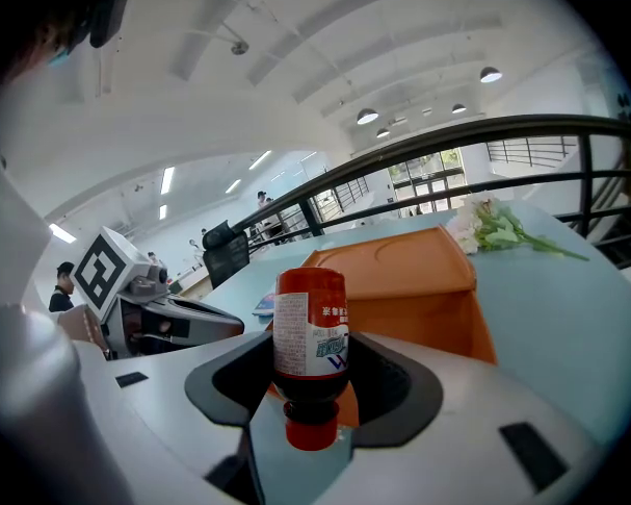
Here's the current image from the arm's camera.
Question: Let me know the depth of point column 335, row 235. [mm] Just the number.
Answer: 635

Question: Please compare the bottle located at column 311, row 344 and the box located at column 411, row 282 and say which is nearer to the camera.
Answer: bottle

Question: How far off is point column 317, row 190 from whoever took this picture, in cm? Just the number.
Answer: 72.1

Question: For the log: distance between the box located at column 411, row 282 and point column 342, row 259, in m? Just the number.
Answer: 0.127

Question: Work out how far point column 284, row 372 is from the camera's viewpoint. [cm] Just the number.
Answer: 7.0

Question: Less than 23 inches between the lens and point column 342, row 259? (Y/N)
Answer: Y

